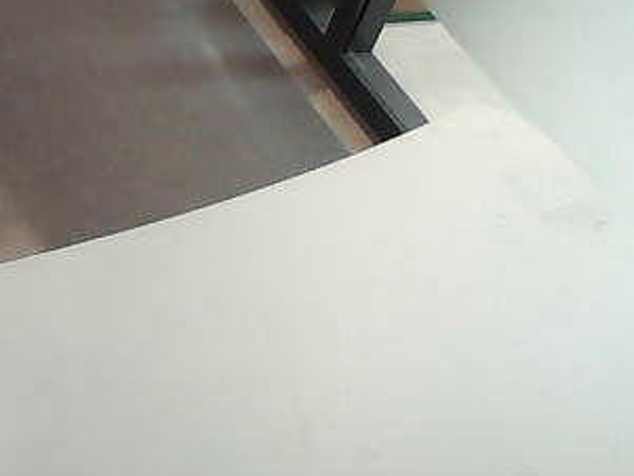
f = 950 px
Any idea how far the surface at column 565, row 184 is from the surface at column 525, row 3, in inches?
37.8 inches
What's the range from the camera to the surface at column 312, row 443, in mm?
414 millimetres
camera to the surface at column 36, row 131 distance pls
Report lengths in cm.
154.6 centimetres
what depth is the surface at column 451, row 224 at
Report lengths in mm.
553 millimetres
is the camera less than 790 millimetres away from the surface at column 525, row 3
no
